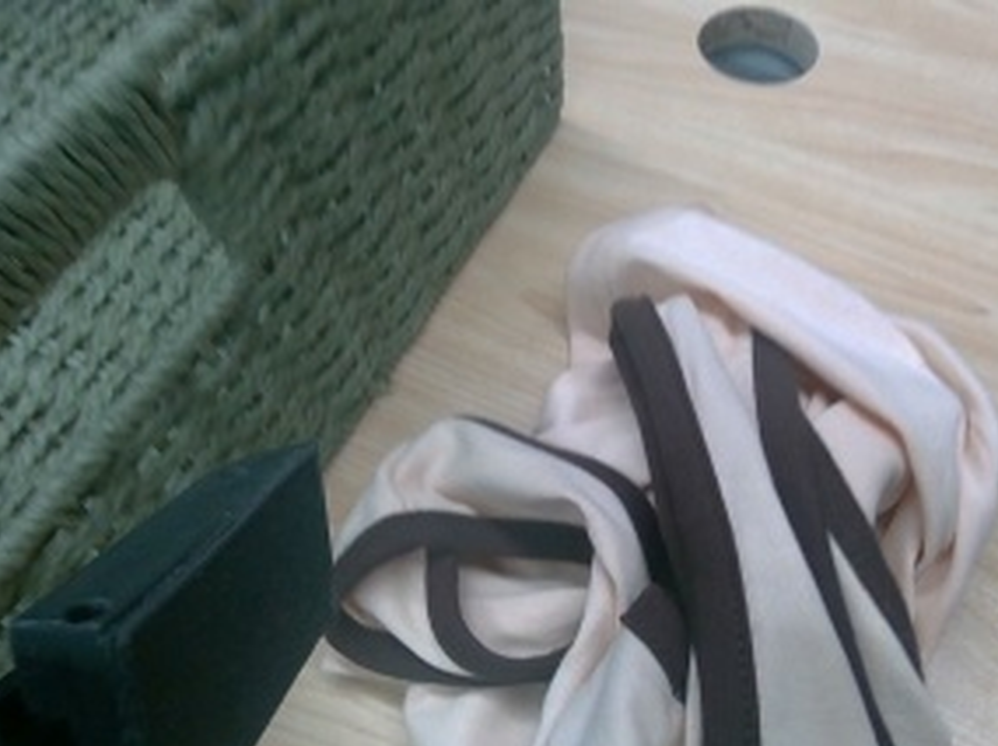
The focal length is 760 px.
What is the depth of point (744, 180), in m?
0.277
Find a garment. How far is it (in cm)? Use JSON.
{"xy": [653, 586], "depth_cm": 14.1}
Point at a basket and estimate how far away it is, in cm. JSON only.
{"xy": [194, 183], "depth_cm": 14.0}
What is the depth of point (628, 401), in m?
0.185
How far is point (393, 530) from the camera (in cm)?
17.3
